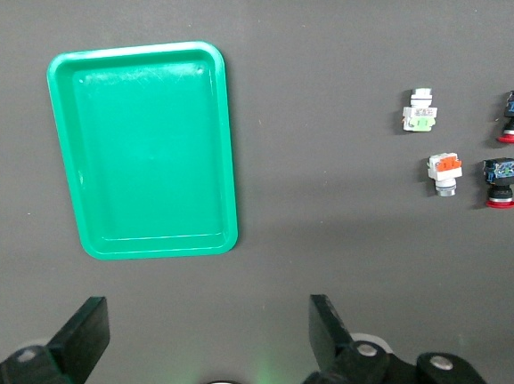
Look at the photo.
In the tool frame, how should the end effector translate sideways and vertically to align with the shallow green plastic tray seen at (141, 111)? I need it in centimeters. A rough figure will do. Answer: Left: 13 cm; up: 15 cm.
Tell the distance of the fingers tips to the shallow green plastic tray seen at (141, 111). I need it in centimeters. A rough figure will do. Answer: About 44 cm.
